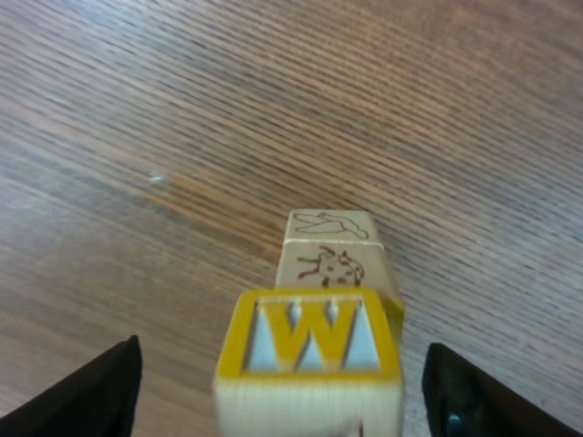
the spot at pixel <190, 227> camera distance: 15.0 centimetres
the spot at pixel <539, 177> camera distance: 13.6 centimetres
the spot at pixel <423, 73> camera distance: 12.7 centimetres
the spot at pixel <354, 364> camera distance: 6.5 centimetres
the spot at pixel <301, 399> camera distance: 6.2 centimetres
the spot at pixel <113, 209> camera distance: 14.9 centimetres
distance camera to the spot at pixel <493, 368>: 16.3 centimetres
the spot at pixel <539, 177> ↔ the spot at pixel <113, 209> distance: 15.4 centimetres
